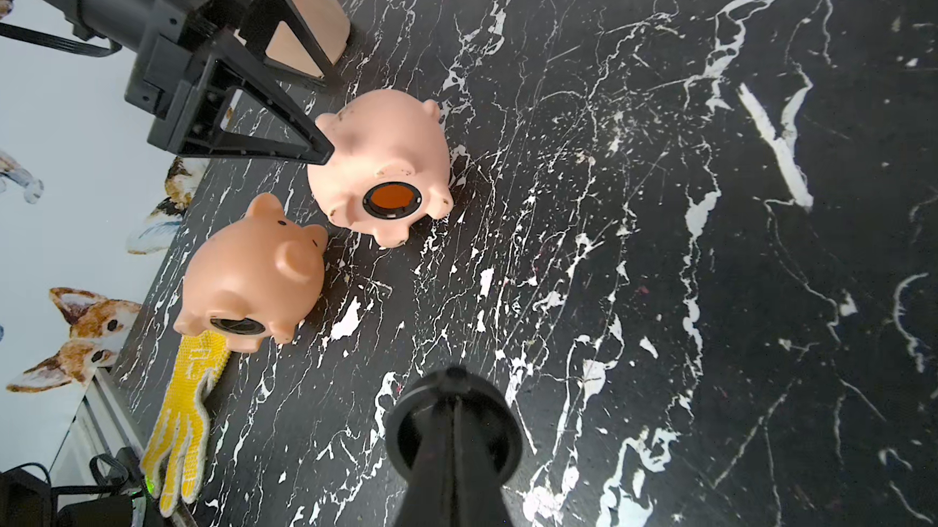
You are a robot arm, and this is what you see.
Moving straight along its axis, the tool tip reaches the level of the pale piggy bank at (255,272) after 18 cm.
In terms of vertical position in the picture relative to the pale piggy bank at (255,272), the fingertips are further down.
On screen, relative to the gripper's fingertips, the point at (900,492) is lower.
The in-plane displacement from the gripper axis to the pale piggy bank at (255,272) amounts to 17 cm left and 8 cm down.
